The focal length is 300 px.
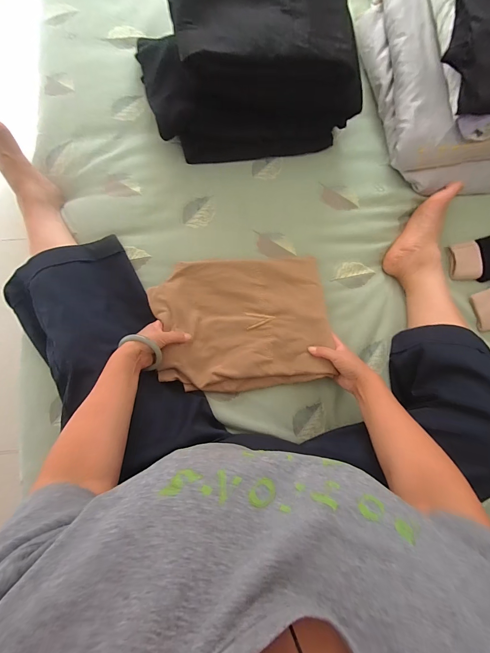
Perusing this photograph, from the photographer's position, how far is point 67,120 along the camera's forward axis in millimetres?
683

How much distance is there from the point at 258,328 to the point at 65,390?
35.4 centimetres

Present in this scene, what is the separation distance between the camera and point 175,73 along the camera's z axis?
1.839ft

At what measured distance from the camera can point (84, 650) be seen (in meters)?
0.148

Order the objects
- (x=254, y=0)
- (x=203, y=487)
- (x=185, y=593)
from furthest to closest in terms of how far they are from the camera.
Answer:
(x=254, y=0) → (x=203, y=487) → (x=185, y=593)

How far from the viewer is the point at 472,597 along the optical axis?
18.9 cm

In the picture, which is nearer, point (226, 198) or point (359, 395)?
point (359, 395)

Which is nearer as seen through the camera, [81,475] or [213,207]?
[81,475]

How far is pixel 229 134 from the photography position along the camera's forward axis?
2.179ft

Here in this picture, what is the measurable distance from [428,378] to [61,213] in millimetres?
802

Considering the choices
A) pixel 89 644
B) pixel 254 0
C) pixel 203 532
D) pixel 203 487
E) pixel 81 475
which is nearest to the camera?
pixel 89 644

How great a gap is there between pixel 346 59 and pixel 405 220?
12.84 inches

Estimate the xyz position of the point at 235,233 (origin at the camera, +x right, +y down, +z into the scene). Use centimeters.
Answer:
(-2.1, -20.0, 64.0)

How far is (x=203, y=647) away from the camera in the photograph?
156 mm

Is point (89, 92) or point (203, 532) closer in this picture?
point (203, 532)

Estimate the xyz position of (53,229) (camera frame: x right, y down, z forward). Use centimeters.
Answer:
(-39.7, -20.2, 61.3)

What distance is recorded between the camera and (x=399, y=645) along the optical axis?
0.541ft

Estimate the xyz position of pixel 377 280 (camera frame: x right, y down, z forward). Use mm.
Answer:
(287, -100, 644)

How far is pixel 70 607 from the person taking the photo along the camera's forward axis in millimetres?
160

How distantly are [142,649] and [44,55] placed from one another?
1.064m

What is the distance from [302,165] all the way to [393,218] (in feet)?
0.778

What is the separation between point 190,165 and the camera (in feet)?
2.140

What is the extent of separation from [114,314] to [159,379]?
15.3 centimetres
